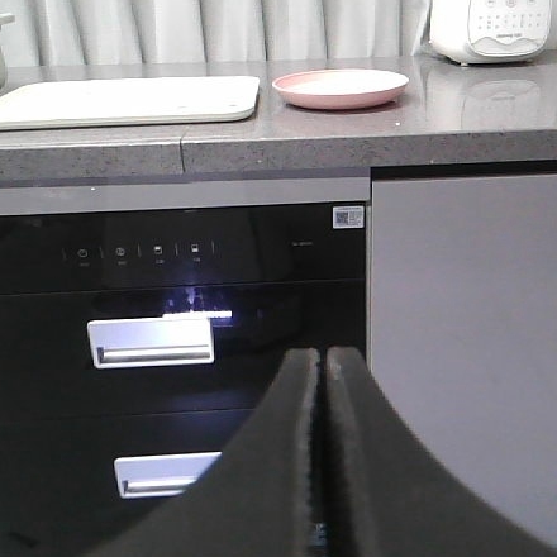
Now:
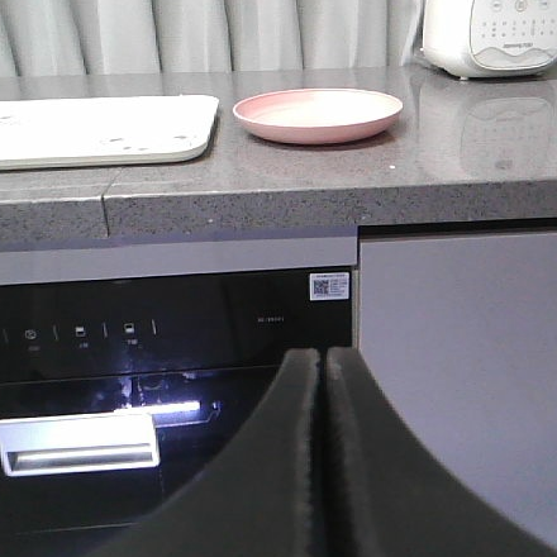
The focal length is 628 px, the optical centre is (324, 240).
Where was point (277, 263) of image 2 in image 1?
[309, 197]
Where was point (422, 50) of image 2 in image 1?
[430, 42]
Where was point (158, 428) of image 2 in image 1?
[215, 329]
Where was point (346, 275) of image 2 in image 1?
[361, 208]
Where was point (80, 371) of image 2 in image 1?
[156, 282]
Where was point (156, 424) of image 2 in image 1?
[213, 326]
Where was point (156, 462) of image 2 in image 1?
[212, 359]
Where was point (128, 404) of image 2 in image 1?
[192, 310]
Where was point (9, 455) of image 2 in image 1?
[98, 350]
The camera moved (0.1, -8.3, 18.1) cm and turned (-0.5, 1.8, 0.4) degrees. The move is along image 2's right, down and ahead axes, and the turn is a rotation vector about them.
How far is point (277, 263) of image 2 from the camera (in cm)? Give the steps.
Same point in image 1: (309, 197)
Lens distortion: small
Corrected for the turn = (309, 197) rotated by (0.5, -1.8, -0.4) degrees = (289, 192)
Shift in y = 192 − 263 = -71 px
Pixels from centre = 192 − 240 = -48 px
Depth = (focal length × move down − pixels from centre × move ahead) ÷ shift = (628 × (-8.3) − (-48) × 18.1) ÷ (-71) = (-5212.4 − (-868.8)) ÷ (-71) = -4343.6 ÷ (-71) = 61.2 cm
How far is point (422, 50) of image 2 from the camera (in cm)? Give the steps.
Same point in image 1: (430, 42)
Lens distortion: small
Corrected for the turn = (430, 42) rotated by (0.5, -1.8, -0.4) degrees = (409, 36)
Shift in y = 36 − 50 = -14 px
Pixels from centre = 36 − 240 = -204 px
Depth = (focal length × move down − pixels from centre × move ahead) ÷ shift = (628 × (-8.3) − (-204) × 18.1) ÷ (-14) = (-5212.4 − (-3692.4)) ÷ (-14) = -1520 ÷ (-14) = 108.6 cm
